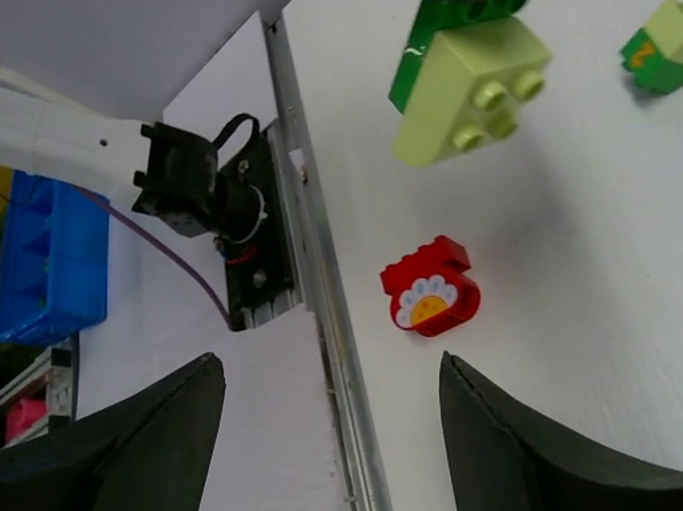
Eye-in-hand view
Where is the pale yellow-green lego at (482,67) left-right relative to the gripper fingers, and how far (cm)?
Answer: right: 4.1
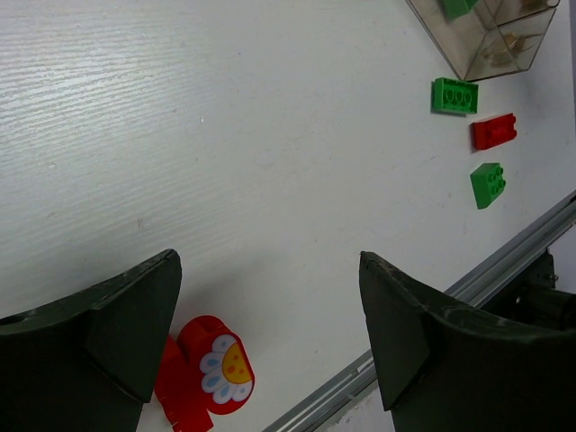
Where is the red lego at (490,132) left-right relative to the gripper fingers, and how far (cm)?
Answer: right: 24.1
